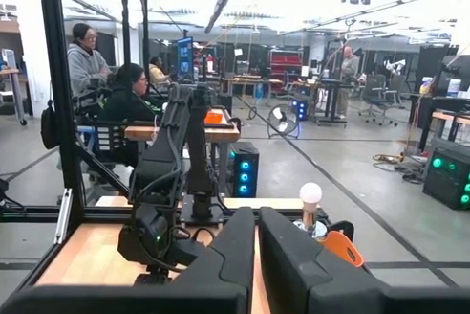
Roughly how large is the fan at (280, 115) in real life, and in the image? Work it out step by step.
Physical size ≈ 54.6 cm
Endpoints: (279, 104), (283, 135)
Size in the image = sqrt((283 - 279)^2 + (135 - 104)^2) = 31 px
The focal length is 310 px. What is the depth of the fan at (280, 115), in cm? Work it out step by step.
Distance from the camera = focal length * physical size / size in the image = 310 * 54.6 / 31 = 546.0 cm
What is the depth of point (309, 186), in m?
0.822
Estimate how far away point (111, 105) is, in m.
2.304
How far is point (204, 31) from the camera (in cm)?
468.9
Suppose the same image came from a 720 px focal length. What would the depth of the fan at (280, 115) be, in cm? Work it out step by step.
Distance from the camera = focal length * physical size / size in the image = 720 * 54.6 / 31 = 1268.1 cm
